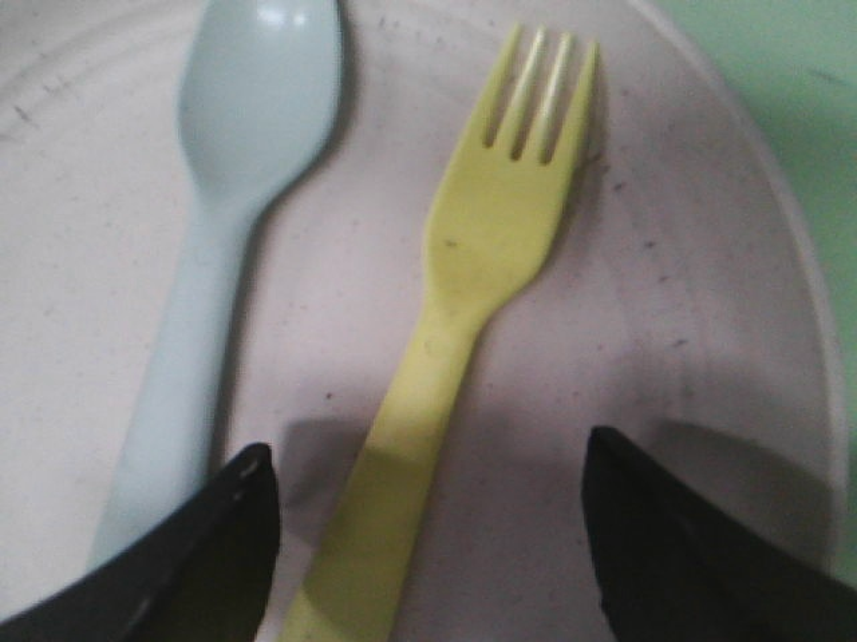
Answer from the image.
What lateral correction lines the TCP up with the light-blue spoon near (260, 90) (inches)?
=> left by 1.5 inches
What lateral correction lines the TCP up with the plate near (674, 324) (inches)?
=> right by 1.8 inches
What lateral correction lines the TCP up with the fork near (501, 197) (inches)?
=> right by 0.5 inches
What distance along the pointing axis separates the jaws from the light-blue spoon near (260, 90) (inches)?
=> about 1.7 inches
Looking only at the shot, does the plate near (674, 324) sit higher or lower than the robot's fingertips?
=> higher
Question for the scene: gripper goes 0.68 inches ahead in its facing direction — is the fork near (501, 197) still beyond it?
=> yes
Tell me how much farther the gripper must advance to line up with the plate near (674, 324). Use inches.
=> about 1.0 inches
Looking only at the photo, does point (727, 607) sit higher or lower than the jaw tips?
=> lower
